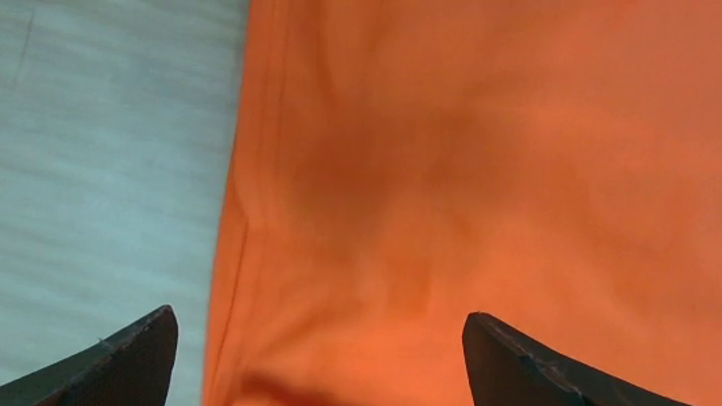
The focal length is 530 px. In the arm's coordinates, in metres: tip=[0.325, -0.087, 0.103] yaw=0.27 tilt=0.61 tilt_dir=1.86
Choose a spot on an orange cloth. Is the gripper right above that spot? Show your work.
Orange cloth: at (509, 126)
Going straight down, the gripper lands at: (328, 251)
Offset right in the image ≈ 0.074 m
Offset up in the image ≈ 0.052 m
Image right, in the arm's axes = (cos(yaw), sin(yaw)) = (cos(0.27), sin(0.27)) = (0.964, 0.267)
Image up, in the arm's axes = (-sin(yaw), cos(yaw)) = (-0.267, 0.964)
Move = offset right · image right + offset up · image up = 0.074 · (0.964, 0.267) + 0.052 · (-0.267, 0.964) = (0.057, 0.070) m
New position = tip + move = (0.325, -0.087) + (0.057, 0.070) = (0.382, -0.017) m
Length of the move = √(0.057² + 0.070²) = 0.090 m
Lined up (within 0.02 m)? 0.090 ≥ 0.02, so no
